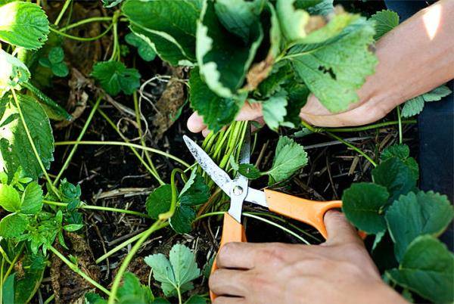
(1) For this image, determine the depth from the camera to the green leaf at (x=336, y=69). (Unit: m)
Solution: 0.641
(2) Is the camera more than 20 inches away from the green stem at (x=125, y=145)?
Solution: Yes.
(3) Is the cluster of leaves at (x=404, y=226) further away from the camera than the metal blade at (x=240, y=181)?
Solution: No.
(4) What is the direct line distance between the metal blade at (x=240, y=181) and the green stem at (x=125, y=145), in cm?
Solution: 16.4
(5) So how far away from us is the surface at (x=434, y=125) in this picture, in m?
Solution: 0.764
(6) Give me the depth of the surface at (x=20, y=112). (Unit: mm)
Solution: 800
